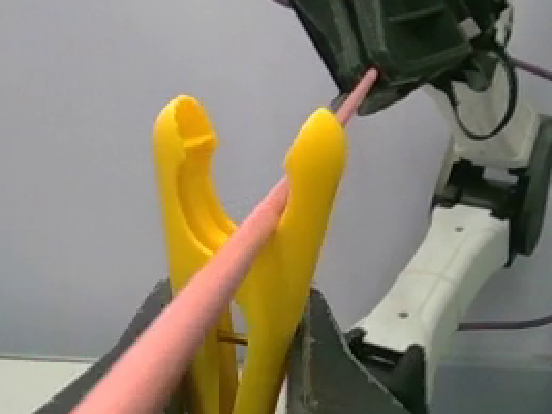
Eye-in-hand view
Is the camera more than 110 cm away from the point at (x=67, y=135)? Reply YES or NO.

NO

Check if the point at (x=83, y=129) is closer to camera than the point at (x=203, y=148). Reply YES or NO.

NO

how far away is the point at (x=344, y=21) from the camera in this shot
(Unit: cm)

It's roughly 33.9 cm from the lens.

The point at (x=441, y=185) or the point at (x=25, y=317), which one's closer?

It's the point at (x=441, y=185).

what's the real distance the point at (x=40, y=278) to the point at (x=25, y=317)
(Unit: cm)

Close to 5.1 cm.

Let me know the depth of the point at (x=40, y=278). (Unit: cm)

Around 88.4 cm.

